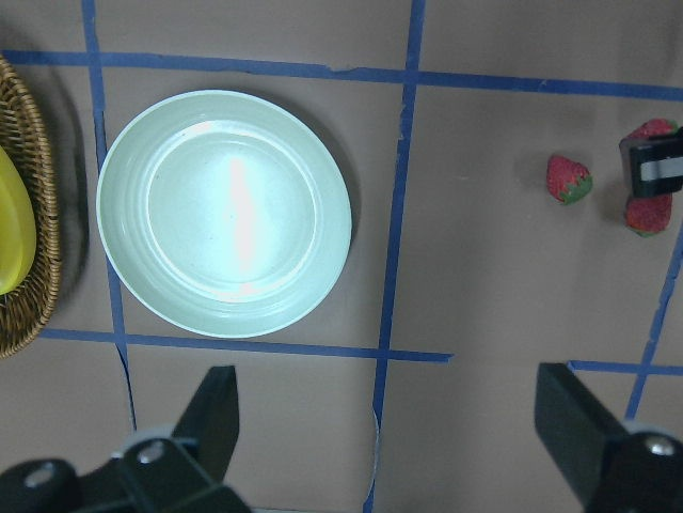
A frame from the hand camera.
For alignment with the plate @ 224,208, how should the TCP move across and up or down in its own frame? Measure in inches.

4.7 inches left and 0.9 inches up.

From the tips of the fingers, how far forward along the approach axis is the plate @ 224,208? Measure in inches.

10.0 inches.

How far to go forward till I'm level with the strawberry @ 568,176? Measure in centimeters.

23.1 centimeters.

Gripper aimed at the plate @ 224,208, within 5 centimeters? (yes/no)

No.

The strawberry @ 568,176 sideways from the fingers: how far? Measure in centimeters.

14.6 centimeters right.

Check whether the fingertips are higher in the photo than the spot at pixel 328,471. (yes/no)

Yes.

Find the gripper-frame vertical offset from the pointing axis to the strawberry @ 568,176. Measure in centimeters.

5.1 centimeters up.

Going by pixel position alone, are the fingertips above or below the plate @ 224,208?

Below.

